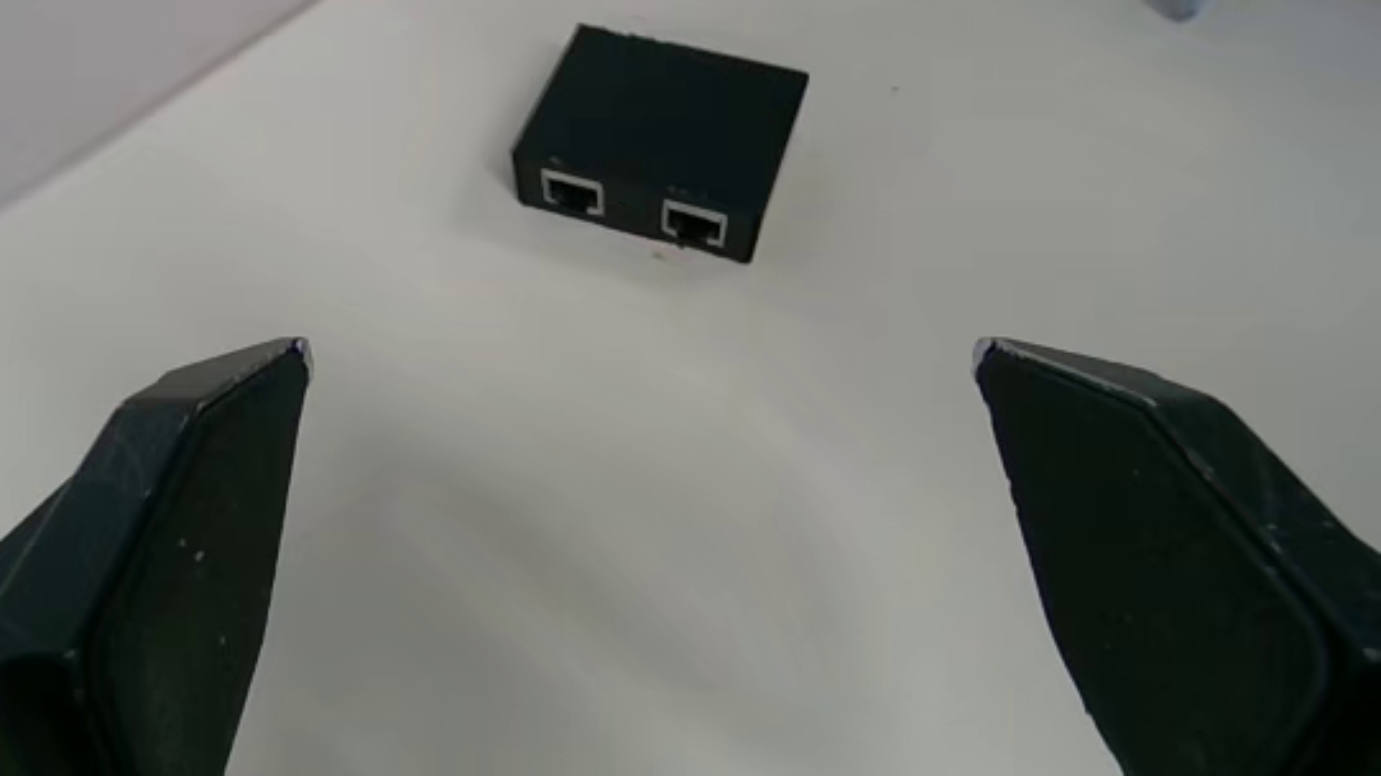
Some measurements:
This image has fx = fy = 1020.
Prompt: narrower than 12 cm, the small black box at <652, 136>? (Y/N)
Response: Y

